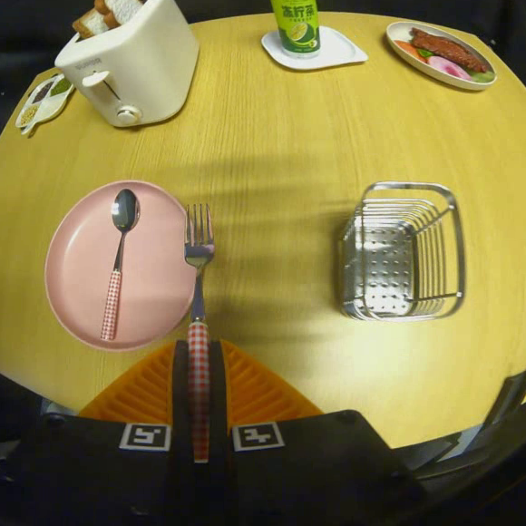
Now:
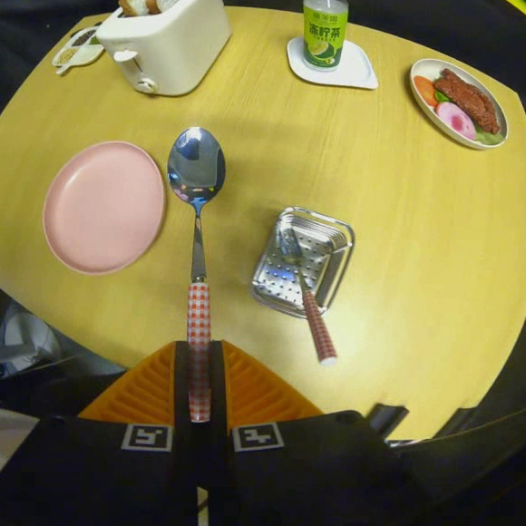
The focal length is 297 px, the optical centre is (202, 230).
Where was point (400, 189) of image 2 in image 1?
[442, 149]
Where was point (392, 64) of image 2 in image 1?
[366, 36]
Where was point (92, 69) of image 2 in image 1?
[60, 121]
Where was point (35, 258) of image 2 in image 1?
[52, 344]
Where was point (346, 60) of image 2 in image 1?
[325, 41]
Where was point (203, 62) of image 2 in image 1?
[181, 77]
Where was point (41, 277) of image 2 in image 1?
[66, 366]
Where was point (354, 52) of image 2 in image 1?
[327, 32]
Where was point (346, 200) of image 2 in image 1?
[399, 175]
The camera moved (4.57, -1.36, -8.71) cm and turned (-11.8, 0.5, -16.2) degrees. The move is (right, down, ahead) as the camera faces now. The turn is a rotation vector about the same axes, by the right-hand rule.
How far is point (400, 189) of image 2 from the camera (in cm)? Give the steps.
Match in image 1: (442, 149)
Lens distortion: too large to triangulate
Depth: about 31.5 cm
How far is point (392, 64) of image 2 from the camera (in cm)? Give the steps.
Match in image 1: (366, 36)
Lens distortion: too large to triangulate
Depth: about 35.0 cm
